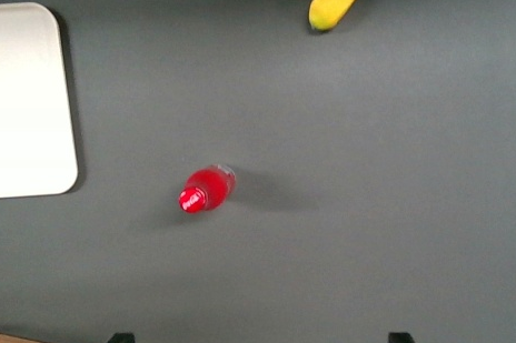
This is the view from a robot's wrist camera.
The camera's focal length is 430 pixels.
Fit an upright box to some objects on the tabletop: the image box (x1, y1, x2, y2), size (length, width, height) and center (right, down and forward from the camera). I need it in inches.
1. red bottle: [179, 164, 236, 213], [2.0, 1.6, 6.8], [-2.3, 0.7, 21.9] in

